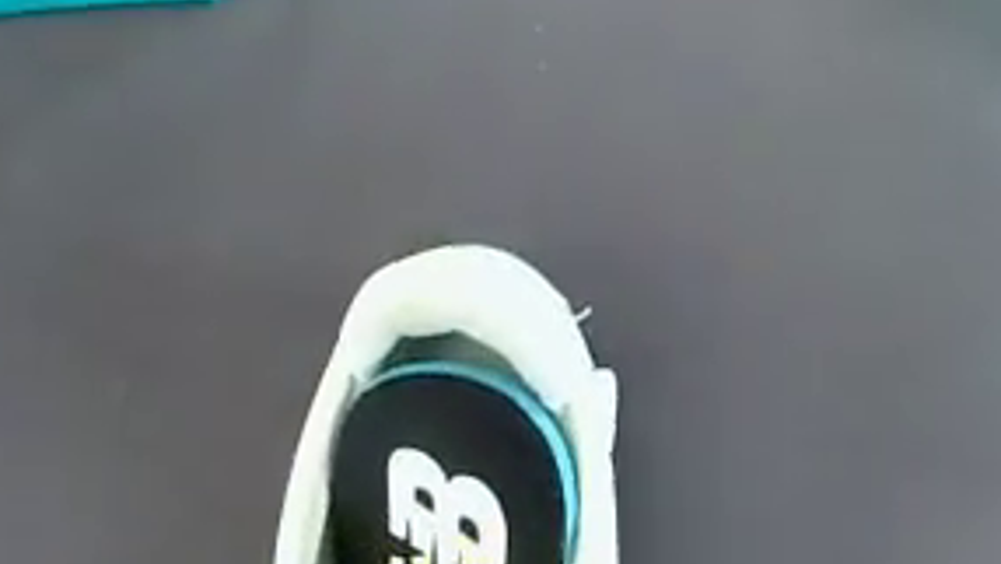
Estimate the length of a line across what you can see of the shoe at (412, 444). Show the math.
Real size ≈ 6.9 cm
Edges: (299, 444), (610, 444)
Size in the image = 610 - 299 = 311 px
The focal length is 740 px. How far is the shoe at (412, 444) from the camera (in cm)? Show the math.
Depth = focal length × real size / size in the image = 740 × 6.9 / 311 = 16.4 cm
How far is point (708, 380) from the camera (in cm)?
24.8
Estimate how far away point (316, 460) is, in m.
0.16
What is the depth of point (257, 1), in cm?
29.7
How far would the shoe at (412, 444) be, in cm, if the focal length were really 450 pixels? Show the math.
Depth = focal length × real size / size in the image = 450 × 6.9 / 311 = 10.0 cm
